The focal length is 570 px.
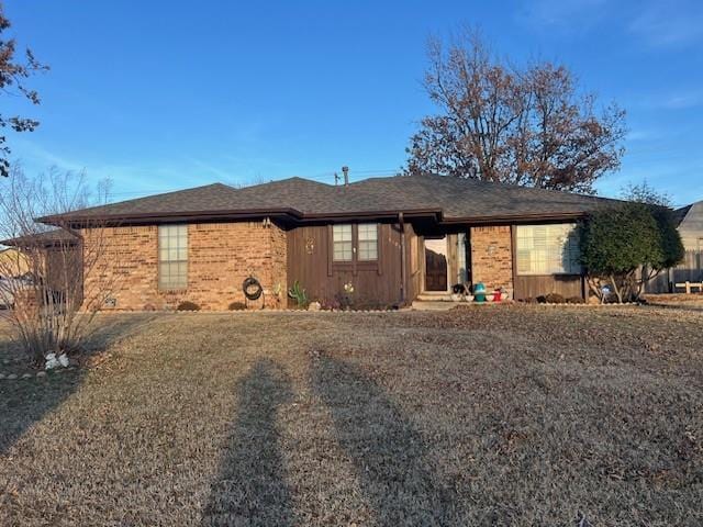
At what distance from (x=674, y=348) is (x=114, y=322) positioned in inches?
394

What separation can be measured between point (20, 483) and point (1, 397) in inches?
104

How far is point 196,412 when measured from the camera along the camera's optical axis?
5.03 m

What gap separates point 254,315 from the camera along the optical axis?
11.9m

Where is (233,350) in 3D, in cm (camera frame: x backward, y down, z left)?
(-782, 120, 163)

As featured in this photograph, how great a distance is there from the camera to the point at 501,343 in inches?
315

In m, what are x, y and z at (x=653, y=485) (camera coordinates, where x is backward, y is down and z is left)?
(-3.33, 1.30, -1.77)

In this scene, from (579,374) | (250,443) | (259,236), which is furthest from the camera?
(259,236)

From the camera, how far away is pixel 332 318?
11.1 m

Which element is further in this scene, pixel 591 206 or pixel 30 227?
pixel 591 206

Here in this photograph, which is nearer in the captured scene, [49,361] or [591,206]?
[49,361]

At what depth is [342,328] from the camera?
9562 mm

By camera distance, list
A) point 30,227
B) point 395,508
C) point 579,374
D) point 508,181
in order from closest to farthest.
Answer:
1. point 395,508
2. point 579,374
3. point 30,227
4. point 508,181

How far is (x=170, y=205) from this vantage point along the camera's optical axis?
15.2 metres

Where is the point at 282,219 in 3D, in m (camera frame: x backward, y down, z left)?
(-14.73, -1.15, 1.78)

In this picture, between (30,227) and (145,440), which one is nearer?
(145,440)

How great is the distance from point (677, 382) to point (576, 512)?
331cm

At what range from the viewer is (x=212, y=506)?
3217 millimetres

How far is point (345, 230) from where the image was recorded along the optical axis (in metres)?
15.1

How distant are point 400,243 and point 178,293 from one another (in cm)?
588

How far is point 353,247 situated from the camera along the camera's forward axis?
1502 cm

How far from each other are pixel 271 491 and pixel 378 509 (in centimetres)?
68

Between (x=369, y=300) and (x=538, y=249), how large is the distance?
5.05m
